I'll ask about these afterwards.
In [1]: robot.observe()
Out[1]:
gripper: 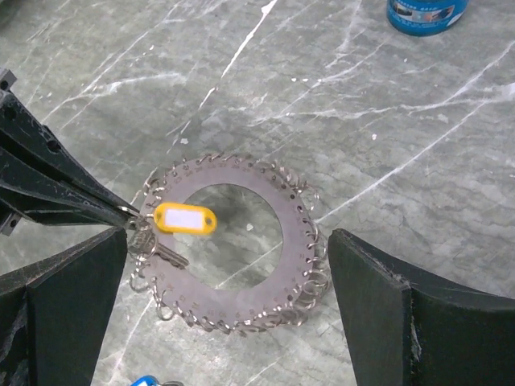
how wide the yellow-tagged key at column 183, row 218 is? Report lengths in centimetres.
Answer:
2.1 centimeters
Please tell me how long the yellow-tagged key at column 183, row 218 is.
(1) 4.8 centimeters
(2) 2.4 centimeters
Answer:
1
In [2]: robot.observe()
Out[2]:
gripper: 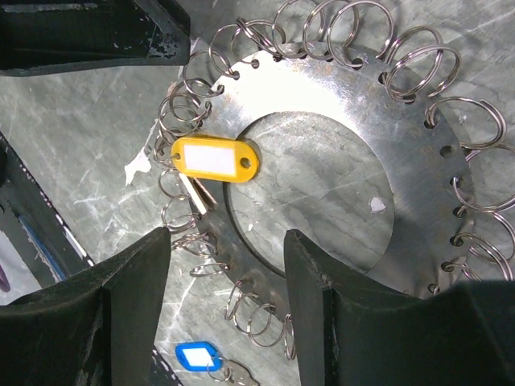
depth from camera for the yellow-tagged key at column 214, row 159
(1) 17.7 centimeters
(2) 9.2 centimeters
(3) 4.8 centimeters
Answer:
1
